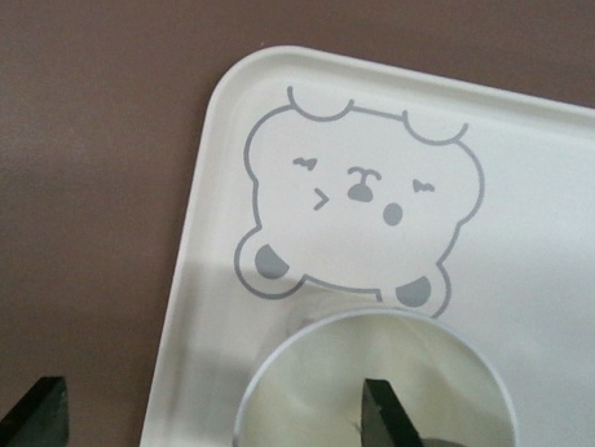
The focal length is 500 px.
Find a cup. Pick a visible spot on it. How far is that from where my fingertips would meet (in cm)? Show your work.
Where the fingertips would meet: pixel (214, 406), depth ≈ 16.4 cm
Cup: pixel (320, 420), depth ≈ 20.9 cm
Ahead = object depth - fingertip depth = 20.9 - 16.4 = 4.5 cm
Right of the fingertips ≈ 4.1 cm
Down from the fingertips ≈ 2.3 cm
Straight-line distance = √(ahead² + right² + down²) = √(4.5² + 4.1² + 2.3²) = 6.5 cm
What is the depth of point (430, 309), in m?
0.215
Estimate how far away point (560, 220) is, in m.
0.214
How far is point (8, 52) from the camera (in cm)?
21.7
